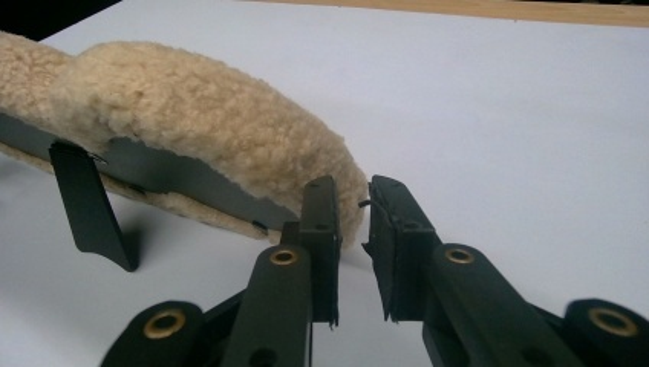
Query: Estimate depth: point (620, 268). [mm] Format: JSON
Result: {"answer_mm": 162}
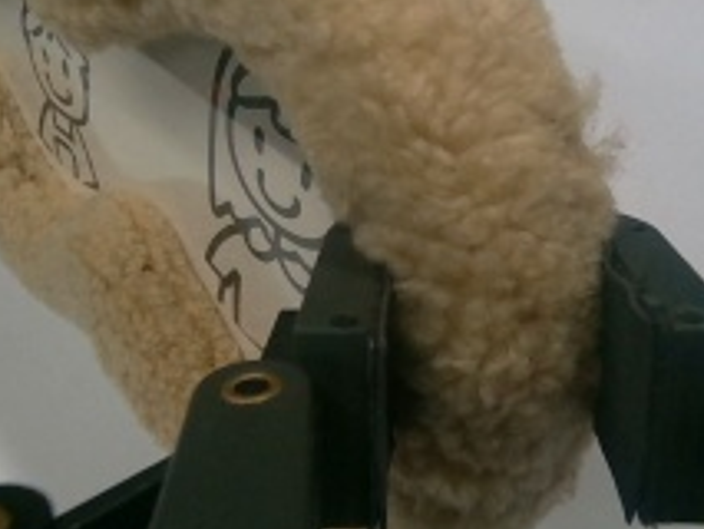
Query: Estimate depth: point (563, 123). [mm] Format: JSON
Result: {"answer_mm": 85}
